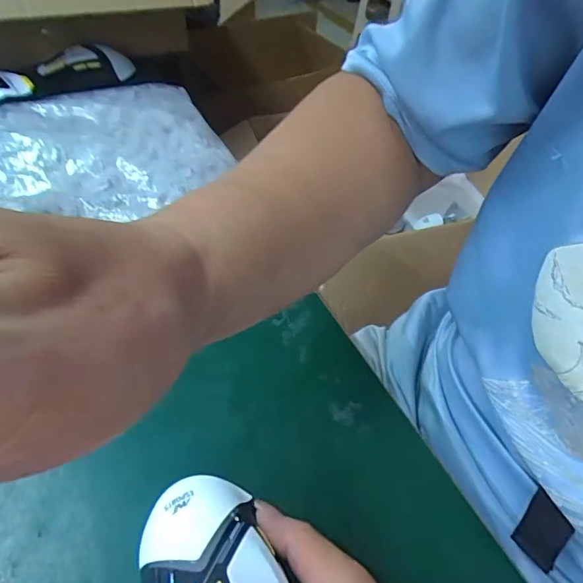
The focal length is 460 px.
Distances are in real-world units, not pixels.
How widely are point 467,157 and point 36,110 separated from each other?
454mm

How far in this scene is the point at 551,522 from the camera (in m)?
0.250

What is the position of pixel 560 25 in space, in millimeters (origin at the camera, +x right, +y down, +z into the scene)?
(112, -110, 190)

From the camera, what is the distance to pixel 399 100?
244 millimetres

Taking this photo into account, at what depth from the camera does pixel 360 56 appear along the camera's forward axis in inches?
10.38

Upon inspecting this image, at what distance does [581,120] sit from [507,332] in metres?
0.119

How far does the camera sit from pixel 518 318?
261 mm

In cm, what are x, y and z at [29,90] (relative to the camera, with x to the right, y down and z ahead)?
(-30.6, -23.4, 53.5)

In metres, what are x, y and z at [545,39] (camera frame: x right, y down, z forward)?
(0.108, -0.107, 0.196)

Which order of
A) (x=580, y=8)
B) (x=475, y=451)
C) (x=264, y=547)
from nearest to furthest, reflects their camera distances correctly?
(x=580, y=8) → (x=264, y=547) → (x=475, y=451)

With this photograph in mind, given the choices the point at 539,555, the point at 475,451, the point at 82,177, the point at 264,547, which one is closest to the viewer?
the point at 264,547

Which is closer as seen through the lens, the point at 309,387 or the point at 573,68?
the point at 573,68

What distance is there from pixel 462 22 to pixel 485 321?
0.163m

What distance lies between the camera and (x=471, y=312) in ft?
0.956

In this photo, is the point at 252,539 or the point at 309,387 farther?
the point at 309,387

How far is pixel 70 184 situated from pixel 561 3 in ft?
1.270

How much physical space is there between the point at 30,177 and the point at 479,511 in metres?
0.449

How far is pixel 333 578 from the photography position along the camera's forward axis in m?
0.211

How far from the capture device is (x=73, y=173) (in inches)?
16.53

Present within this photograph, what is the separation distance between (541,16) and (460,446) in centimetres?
26.3

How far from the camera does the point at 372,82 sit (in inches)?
9.90

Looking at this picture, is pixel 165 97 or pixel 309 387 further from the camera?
pixel 165 97

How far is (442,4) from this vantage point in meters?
0.217
